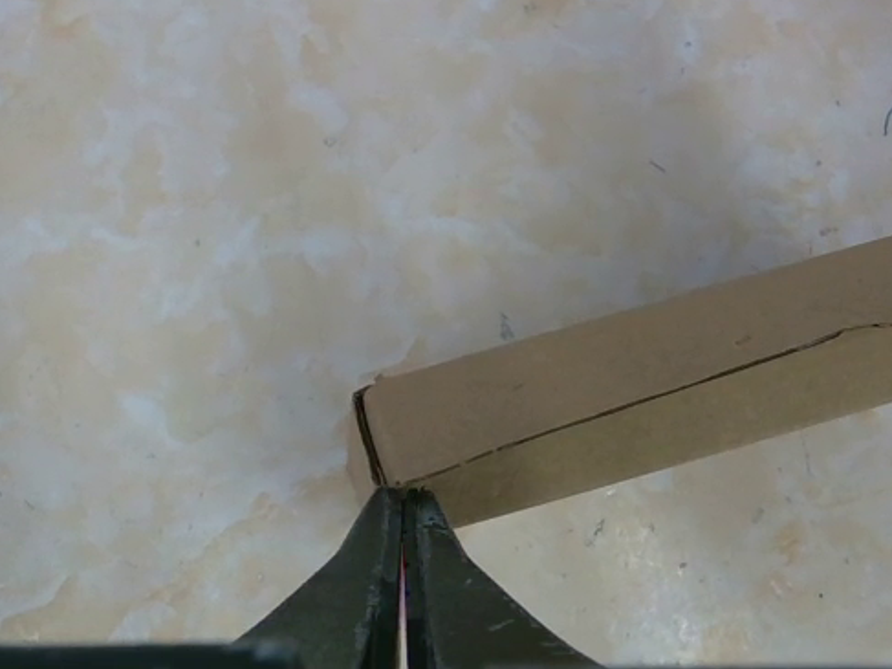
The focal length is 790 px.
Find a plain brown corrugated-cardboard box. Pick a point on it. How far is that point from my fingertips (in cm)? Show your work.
Where the fingertips would meet: pixel (404, 512), depth: about 14.9 cm
Plain brown corrugated-cardboard box: pixel (550, 416), depth: about 14.8 cm
Ahead = object depth - fingertip depth = 14.8 - 14.9 = -0.1 cm
Right of the fingertips: about 2.7 cm
Down from the fingertips: about -1.8 cm
Straight-line distance = sqrt(ahead^2 + right^2 + down^2) = sqrt((-0.1)^2 + 2.7^2 + (-1.8)^2) = 3.2 cm
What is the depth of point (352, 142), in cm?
30.4
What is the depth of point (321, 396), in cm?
28.8
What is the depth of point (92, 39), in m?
0.304
